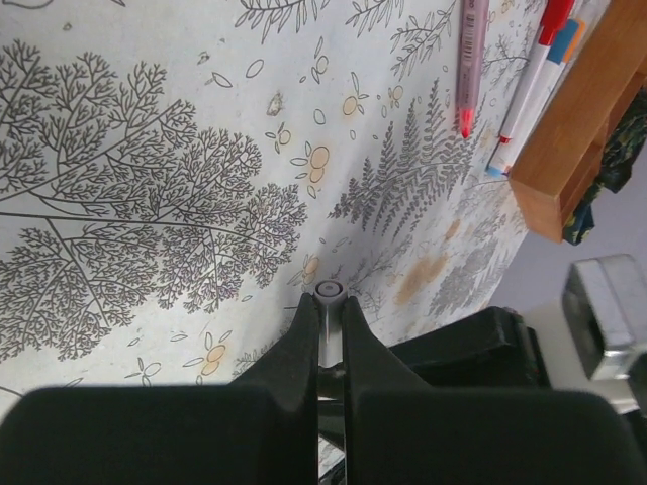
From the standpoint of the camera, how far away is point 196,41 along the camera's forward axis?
4.55 inches

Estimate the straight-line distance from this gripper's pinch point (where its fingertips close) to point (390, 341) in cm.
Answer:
25.2

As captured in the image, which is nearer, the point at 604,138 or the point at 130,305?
the point at 130,305

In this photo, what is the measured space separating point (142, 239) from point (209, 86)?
5.0 centimetres

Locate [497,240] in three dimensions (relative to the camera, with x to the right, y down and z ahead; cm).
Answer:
(20.9, -0.2, 51.1)

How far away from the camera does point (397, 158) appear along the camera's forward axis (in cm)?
22.8

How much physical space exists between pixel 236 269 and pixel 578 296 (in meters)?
0.142

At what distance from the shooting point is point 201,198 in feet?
0.470

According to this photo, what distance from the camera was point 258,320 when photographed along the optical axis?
8.05 inches

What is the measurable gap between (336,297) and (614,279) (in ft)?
0.381

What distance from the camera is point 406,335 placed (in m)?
0.416

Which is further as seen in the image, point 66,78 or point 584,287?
point 584,287

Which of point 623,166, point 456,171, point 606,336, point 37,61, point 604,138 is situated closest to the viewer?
point 37,61

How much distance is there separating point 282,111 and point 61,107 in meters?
0.070

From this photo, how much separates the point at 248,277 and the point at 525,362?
0.432ft

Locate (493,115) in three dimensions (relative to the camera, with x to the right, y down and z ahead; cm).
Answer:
(12.0, -8.9, 30.0)

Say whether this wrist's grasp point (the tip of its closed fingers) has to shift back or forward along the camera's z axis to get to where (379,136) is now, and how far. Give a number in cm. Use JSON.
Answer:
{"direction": "forward", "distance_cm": 5.5}

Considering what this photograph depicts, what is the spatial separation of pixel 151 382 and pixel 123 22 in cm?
12.7

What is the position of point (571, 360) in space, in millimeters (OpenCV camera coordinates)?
(113, 54, 192)

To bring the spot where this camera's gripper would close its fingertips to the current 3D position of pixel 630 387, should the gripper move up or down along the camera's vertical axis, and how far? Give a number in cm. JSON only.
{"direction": "down", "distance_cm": 3.8}

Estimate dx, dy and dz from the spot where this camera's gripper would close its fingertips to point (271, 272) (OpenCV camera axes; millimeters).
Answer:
(-27, -7, 45)

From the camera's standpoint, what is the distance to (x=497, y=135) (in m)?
0.327

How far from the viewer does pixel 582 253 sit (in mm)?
662

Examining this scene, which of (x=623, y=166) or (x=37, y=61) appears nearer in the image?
(x=37, y=61)

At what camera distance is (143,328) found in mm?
152

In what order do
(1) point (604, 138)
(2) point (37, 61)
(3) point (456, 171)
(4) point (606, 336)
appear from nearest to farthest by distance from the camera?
(2) point (37, 61) < (4) point (606, 336) < (3) point (456, 171) < (1) point (604, 138)

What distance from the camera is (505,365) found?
0.201 m
